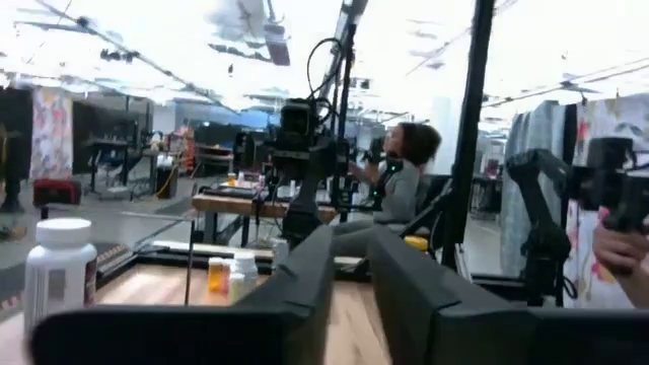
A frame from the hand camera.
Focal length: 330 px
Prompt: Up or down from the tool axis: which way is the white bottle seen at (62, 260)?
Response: down

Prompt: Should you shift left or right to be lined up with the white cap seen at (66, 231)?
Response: left

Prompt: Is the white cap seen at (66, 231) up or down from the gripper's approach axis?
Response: down

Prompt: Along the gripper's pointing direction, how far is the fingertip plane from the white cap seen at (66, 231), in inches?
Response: 9.1 inches

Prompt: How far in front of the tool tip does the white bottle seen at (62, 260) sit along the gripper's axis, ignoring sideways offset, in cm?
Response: 21.6 centimetres

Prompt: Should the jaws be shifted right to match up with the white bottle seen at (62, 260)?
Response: no

